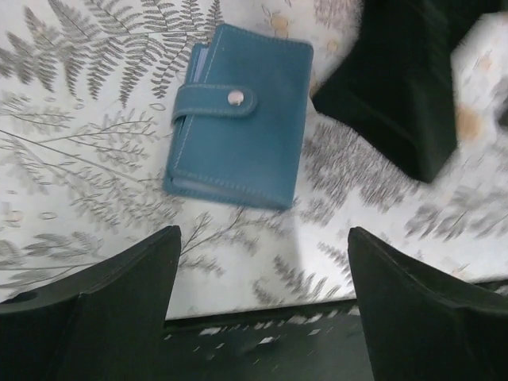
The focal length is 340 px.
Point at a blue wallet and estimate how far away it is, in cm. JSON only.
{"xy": [239, 113], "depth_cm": 19.5}
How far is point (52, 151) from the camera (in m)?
0.20
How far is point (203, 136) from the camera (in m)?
0.19
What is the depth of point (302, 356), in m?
0.20
